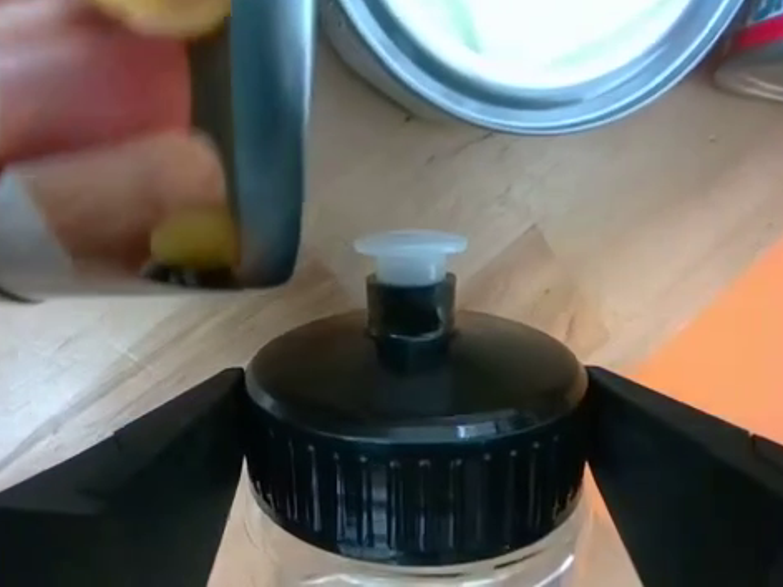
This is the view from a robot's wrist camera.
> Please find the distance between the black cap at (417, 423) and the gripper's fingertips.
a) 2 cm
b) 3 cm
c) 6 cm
b
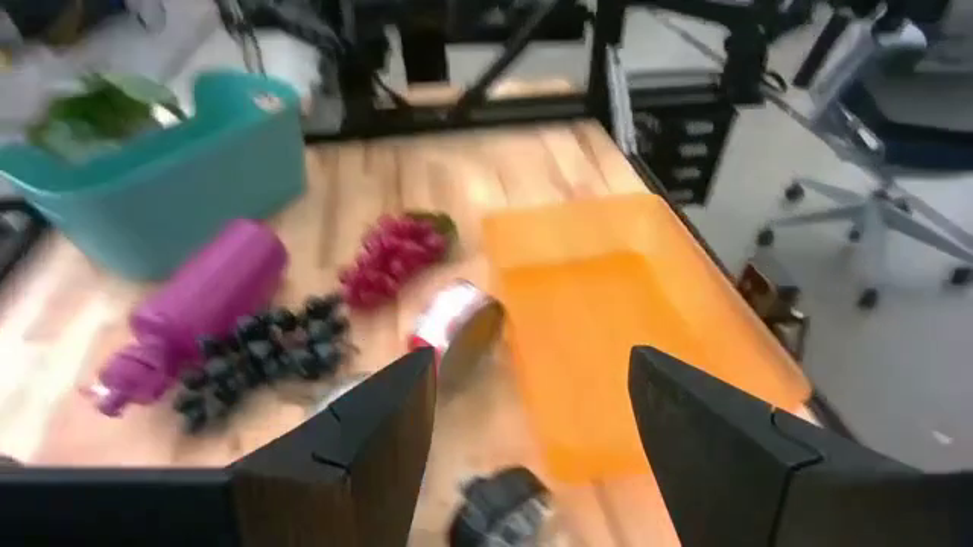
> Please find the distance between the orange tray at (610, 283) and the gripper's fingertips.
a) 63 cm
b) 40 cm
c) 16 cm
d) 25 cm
b
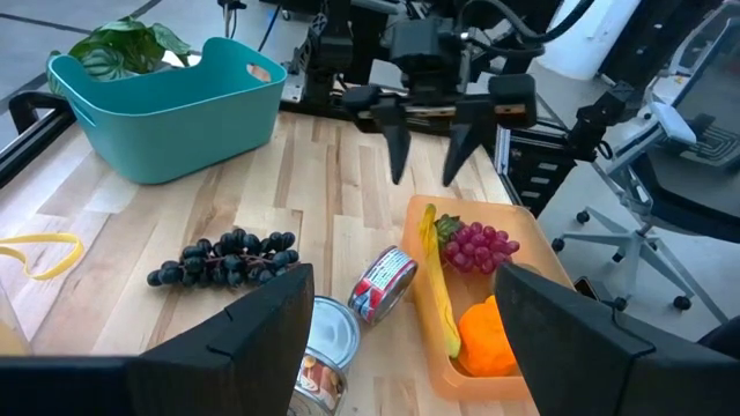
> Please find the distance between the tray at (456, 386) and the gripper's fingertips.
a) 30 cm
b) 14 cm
a
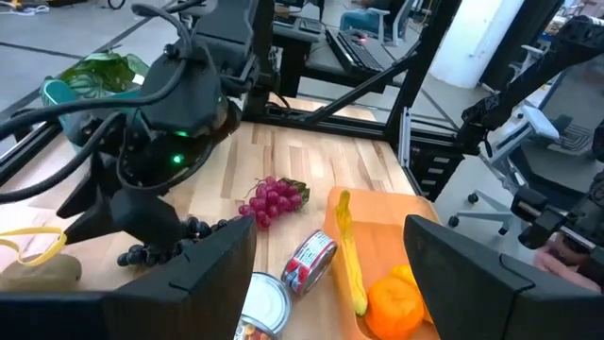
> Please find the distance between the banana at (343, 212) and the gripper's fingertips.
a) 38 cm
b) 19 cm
a
